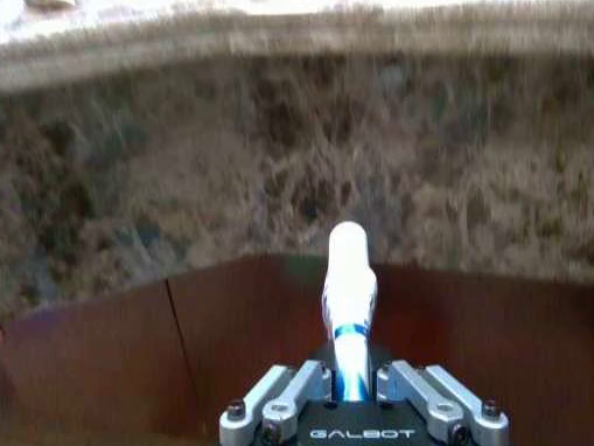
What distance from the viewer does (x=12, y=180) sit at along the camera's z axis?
0.370m

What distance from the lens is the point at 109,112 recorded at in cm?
36.0

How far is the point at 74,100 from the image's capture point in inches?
13.88

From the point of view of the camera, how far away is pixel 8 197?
14.80 inches

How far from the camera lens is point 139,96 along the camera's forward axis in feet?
1.182
